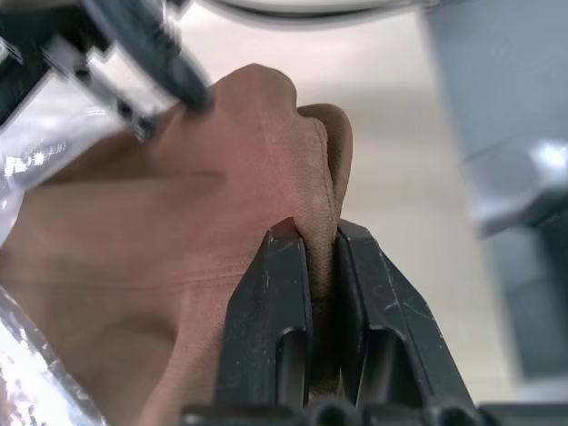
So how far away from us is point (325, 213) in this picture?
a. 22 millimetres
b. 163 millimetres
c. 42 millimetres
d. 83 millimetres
d.

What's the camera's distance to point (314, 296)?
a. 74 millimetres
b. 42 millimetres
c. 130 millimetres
a.

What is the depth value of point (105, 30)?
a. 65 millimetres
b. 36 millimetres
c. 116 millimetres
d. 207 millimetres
c.

